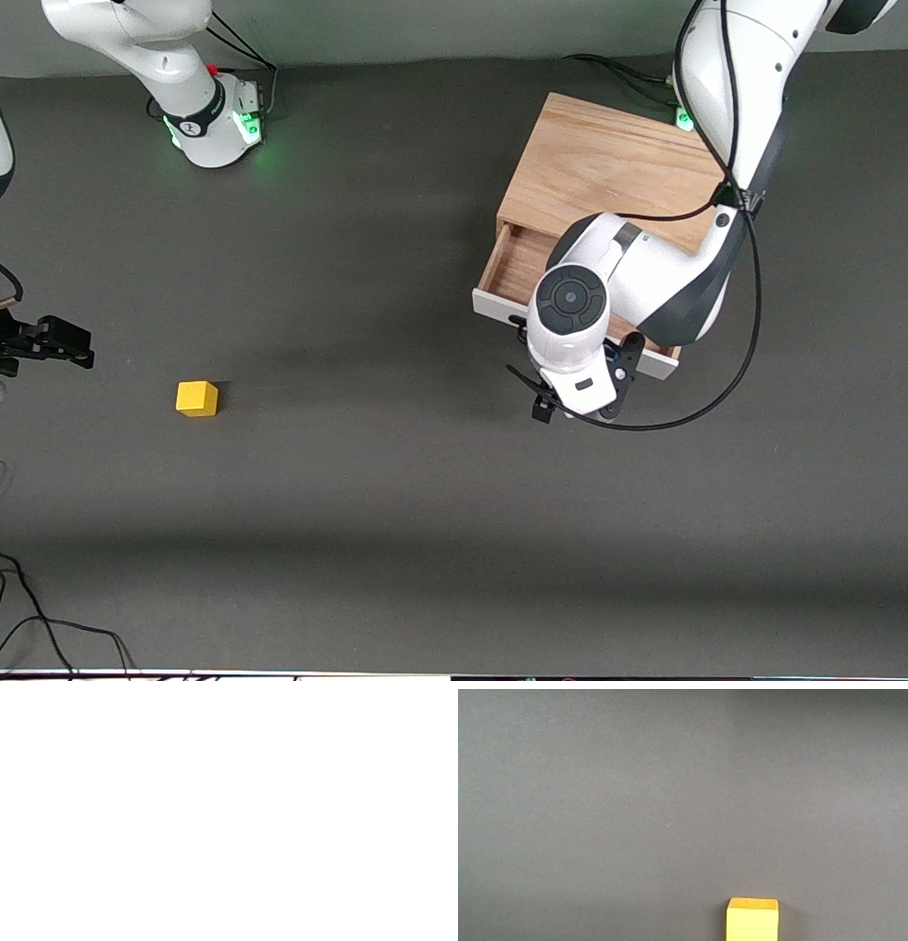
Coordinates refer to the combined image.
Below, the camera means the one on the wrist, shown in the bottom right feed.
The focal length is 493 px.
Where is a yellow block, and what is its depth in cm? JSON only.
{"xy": [752, 930], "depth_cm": 47.9}
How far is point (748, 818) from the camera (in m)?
0.510
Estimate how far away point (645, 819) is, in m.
0.511
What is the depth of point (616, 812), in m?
0.510
